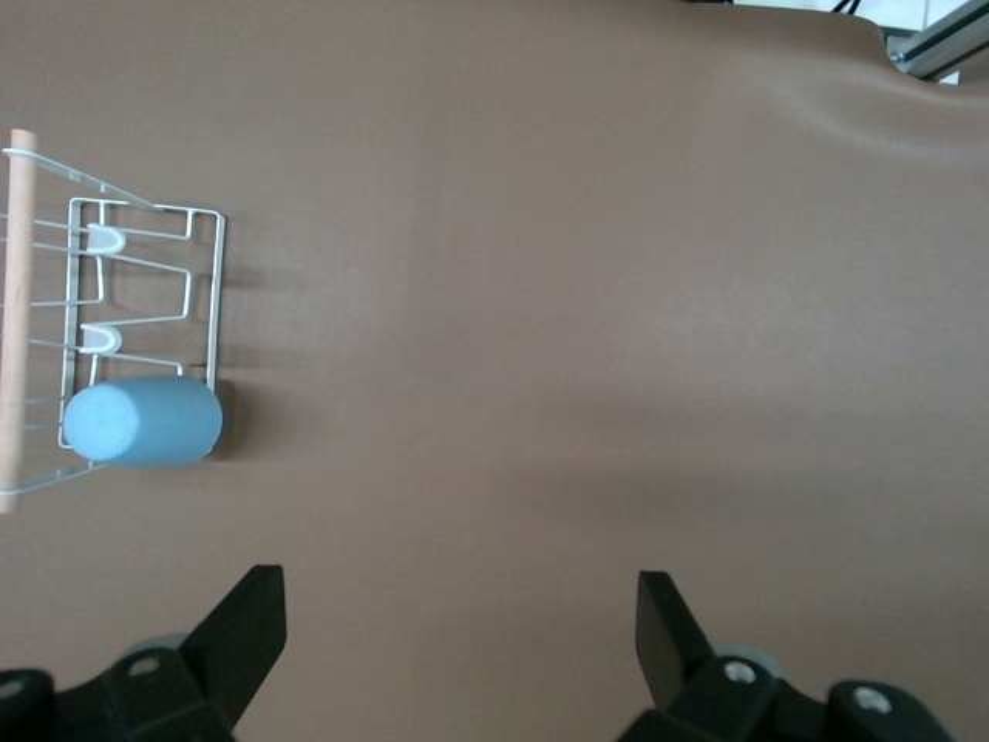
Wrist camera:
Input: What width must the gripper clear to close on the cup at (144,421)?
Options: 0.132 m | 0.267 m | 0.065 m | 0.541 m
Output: 0.065 m
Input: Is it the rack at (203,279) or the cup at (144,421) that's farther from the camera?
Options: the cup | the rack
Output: the rack
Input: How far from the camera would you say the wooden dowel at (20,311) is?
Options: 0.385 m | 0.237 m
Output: 0.385 m
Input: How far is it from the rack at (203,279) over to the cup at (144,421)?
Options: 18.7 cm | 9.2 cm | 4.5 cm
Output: 18.7 cm
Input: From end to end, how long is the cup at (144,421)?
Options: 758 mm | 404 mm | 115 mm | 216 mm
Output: 115 mm
